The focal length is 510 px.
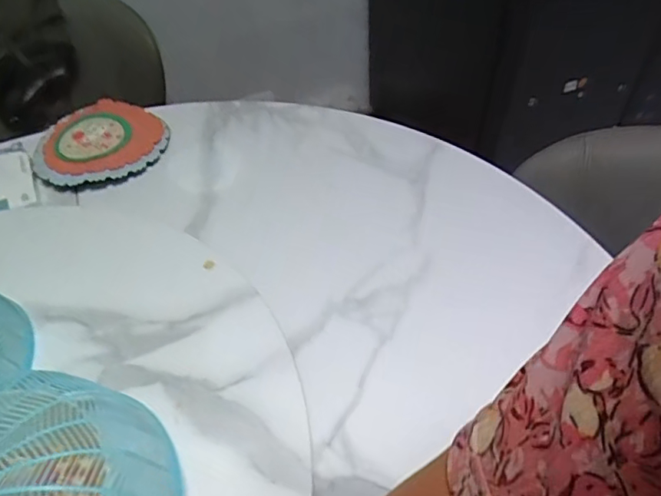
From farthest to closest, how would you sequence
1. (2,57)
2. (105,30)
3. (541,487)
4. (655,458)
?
(105,30) → (2,57) → (541,487) → (655,458)

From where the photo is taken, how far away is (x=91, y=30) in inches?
44.78

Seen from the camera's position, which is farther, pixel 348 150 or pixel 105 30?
pixel 105 30

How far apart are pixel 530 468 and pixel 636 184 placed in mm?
646

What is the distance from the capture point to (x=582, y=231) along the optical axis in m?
0.631

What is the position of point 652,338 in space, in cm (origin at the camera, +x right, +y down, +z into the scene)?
(10.3, 2.9, 16.4)

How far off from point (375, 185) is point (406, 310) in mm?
226

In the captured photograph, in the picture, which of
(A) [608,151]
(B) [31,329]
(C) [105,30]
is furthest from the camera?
(C) [105,30]

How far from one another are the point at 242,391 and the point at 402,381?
6.70 inches

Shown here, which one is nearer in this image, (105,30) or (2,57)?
(2,57)

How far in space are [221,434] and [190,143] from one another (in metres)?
0.494

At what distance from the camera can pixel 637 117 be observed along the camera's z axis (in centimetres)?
127.5

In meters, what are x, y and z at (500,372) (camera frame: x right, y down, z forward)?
(0.187, 0.137, 0.564)

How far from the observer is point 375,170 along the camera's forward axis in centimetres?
76.0

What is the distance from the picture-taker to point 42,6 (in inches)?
43.04

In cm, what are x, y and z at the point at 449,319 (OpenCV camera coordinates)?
(13.8, 8.2, 59.7)

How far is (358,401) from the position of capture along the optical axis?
523 mm

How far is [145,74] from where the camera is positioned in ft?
3.975

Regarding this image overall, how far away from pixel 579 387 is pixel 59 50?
1221 mm

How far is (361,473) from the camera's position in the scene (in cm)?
46.5

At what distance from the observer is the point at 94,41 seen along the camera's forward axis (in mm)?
1152

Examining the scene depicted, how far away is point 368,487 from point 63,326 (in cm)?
36.3

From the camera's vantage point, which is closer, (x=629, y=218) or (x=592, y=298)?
(x=592, y=298)
